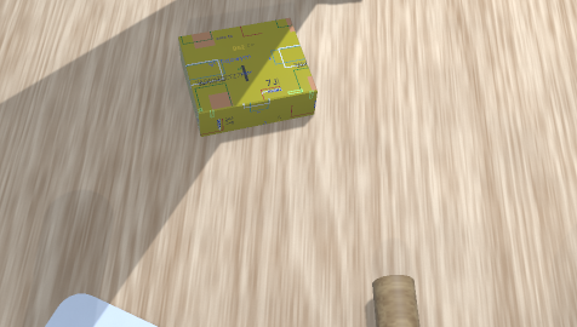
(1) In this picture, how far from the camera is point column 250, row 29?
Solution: 48.9 centimeters
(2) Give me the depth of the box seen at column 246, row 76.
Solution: 46.7 centimeters
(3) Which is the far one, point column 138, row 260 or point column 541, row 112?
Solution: point column 541, row 112
